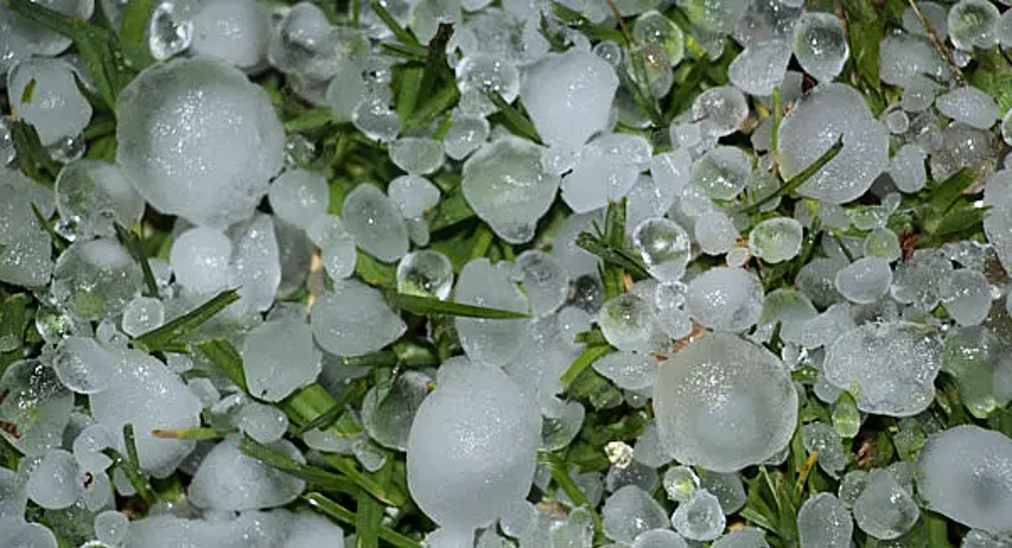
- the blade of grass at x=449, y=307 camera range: 28 cm
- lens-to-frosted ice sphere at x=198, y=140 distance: 28 cm
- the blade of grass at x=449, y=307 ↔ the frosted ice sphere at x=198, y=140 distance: 5 cm
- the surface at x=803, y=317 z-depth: 28 cm
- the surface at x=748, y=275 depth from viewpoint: 28 cm
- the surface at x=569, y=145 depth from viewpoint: 29 cm
